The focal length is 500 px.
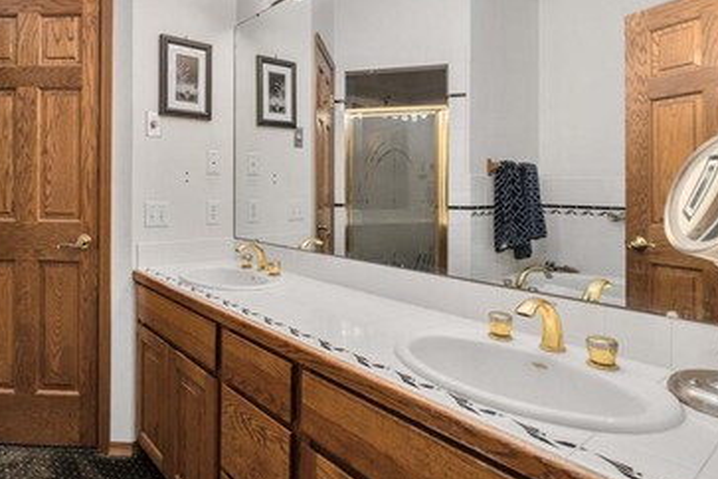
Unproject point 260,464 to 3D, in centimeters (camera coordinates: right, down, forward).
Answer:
(-26, 56, 130)

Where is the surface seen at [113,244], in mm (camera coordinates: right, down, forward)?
(-1069, 25, 2024)

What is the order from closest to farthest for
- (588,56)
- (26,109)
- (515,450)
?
(515,450) → (588,56) → (26,109)

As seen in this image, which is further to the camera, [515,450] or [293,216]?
[293,216]

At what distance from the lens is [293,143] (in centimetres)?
201

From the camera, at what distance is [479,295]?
1.43m

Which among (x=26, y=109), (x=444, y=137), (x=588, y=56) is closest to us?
(x=588, y=56)

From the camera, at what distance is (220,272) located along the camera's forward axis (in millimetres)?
2082

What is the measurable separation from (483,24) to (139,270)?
1.57 m

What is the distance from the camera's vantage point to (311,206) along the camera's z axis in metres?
1.95

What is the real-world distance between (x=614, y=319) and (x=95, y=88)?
77.8 inches

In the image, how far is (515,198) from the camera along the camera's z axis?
1.35 metres

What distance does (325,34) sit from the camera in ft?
5.91

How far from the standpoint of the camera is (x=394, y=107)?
5.20 ft

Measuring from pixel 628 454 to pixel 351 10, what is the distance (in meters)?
1.45

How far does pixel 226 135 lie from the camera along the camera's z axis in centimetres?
228

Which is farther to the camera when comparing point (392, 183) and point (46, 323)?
point (46, 323)

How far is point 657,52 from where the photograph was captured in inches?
44.3

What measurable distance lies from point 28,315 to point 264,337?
1397mm

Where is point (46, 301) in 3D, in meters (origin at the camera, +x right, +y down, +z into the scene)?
(-1.37, 0.28, 2.00)

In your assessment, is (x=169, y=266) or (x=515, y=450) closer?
(x=515, y=450)

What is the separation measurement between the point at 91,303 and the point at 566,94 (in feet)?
6.26

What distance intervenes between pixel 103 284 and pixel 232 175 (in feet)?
2.52
